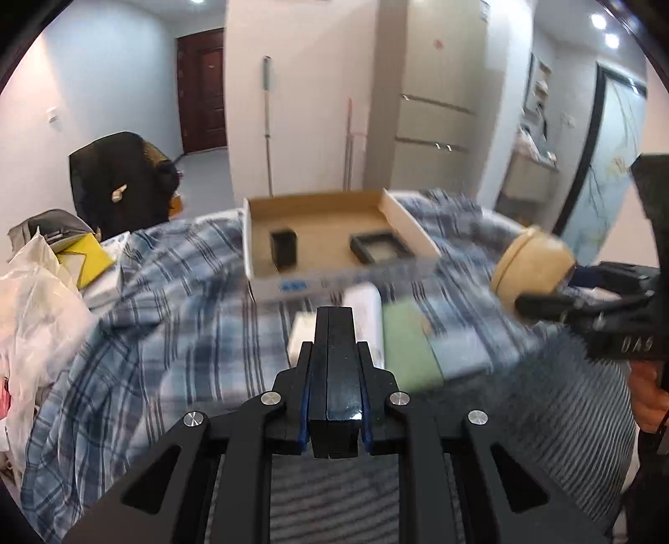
Range to point (493,278)?
Answer:
~6.4 inches.
Tell me if the open cardboard box is nearer to the camera than 40 inches. If it isn't there, say 'skip'.
Answer:
Yes.
Locate a small black box with one point. If it isn't there, say 'skip'.
Answer:
(284,247)
